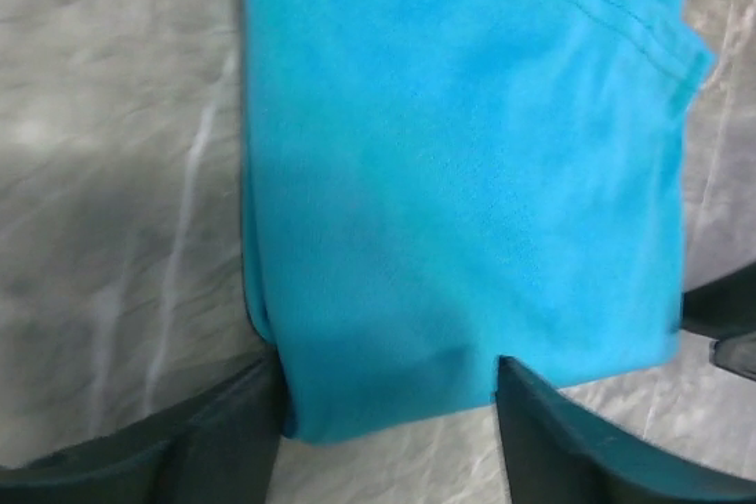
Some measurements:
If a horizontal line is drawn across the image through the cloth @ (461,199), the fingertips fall below it.
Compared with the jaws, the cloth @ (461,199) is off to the right.
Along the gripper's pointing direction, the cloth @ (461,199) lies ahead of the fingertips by 5 centimetres.
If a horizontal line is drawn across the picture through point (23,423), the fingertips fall above it.
